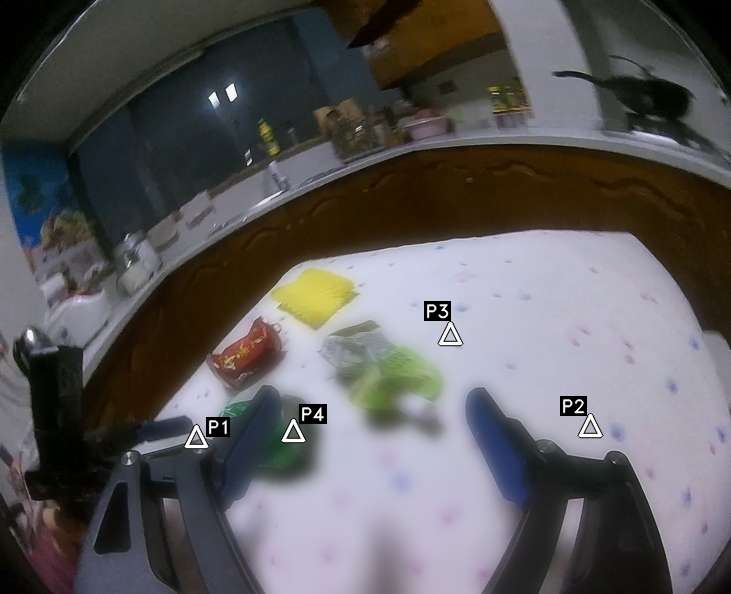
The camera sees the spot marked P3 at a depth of 11 in.
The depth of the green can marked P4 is 8 in.
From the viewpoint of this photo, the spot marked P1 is 11 in away.
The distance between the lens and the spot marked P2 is 6 in.
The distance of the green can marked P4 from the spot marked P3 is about 7 in.
